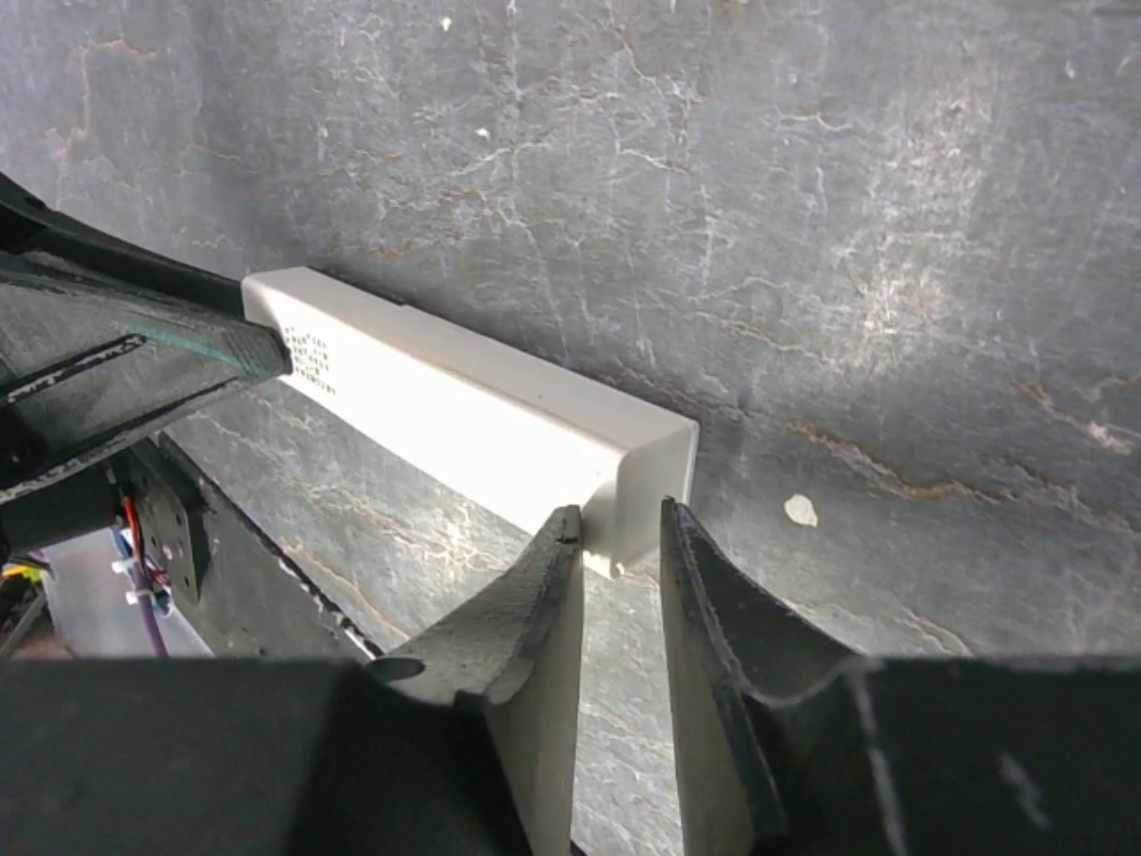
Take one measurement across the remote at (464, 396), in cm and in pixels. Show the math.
Real span ≈ 3.6 cm
Edges: (432, 477), (488, 338)
Span in the image = √((488 - 432)² + (477 - 338)²) = 150 px
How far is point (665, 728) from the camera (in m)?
0.197
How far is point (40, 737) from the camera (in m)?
0.032
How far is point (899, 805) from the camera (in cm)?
3.2
